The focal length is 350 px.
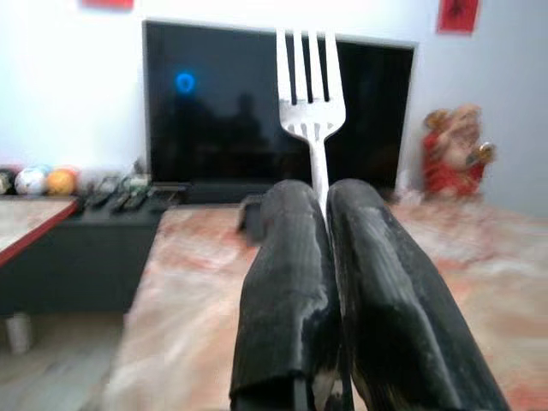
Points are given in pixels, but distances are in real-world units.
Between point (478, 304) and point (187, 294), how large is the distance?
1.275ft

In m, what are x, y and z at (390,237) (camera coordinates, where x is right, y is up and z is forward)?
(0.022, -0.006, 0.067)

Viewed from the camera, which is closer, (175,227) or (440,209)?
(175,227)

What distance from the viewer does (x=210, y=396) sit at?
301 millimetres

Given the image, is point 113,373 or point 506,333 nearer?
point 113,373

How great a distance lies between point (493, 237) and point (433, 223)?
126 millimetres

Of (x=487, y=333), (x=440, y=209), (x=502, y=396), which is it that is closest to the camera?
(x=502, y=396)

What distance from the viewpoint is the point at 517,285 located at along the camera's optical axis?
0.527 m

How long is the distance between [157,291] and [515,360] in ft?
1.370

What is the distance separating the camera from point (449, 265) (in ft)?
1.923

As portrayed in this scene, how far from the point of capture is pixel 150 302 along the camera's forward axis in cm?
43.0

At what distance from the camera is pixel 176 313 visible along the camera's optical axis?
412 millimetres

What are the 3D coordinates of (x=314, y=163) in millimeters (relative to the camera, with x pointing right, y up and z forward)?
(13, 13, 115)

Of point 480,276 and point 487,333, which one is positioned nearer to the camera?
point 487,333

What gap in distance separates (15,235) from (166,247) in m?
0.286

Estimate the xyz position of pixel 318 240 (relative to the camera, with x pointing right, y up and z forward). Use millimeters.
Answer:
(9, -7, 69)

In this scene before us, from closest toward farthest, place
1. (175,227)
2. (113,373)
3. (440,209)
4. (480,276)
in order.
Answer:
(113,373) < (480,276) < (175,227) < (440,209)

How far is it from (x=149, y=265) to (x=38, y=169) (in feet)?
4.023

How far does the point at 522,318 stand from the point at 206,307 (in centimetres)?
39.9

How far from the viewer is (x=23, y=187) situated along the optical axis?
54.96 inches

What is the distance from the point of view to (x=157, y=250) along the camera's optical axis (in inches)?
22.93

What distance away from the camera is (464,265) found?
58.6 cm

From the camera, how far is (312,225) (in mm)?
74
